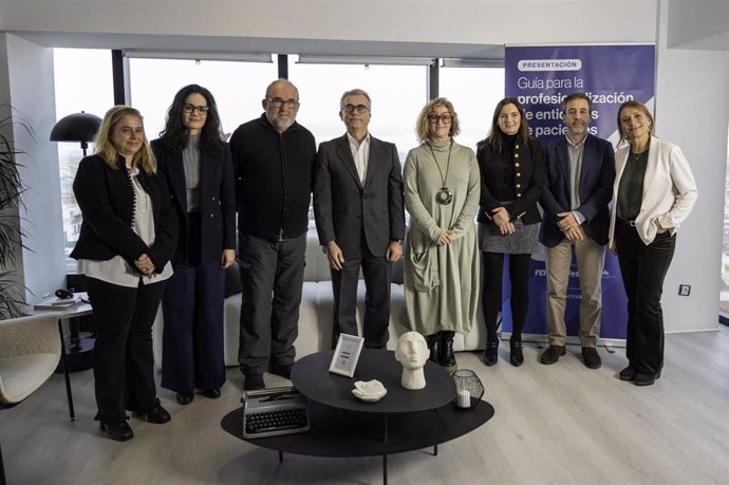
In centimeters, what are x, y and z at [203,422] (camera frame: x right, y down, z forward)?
(-81, 91, 308)

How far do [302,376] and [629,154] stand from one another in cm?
232

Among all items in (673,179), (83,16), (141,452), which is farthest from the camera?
(83,16)

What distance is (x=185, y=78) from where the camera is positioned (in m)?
4.95

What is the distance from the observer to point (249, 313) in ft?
11.1

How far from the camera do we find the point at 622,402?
334cm

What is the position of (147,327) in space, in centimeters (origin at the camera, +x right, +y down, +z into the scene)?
(-103, 40, 290)

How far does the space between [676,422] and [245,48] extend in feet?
12.4

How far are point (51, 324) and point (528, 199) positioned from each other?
263cm

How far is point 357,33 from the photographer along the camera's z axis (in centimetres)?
431

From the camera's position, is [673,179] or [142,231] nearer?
[142,231]

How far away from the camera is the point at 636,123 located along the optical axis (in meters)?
3.44

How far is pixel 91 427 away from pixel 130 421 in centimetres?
18

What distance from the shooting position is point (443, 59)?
5109 mm

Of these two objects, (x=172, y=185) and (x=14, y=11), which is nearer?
(x=172, y=185)

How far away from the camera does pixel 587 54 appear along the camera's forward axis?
431 centimetres

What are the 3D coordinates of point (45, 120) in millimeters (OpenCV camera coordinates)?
(-2288, -873, 4391)

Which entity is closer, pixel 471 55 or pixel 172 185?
pixel 172 185

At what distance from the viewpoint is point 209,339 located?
10.7 ft

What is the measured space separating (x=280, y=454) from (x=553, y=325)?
2.12m

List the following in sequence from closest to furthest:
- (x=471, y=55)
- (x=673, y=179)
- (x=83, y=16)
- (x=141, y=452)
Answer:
(x=141, y=452)
(x=673, y=179)
(x=83, y=16)
(x=471, y=55)

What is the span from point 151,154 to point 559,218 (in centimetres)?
240

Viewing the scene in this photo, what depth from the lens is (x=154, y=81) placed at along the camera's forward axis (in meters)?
4.94
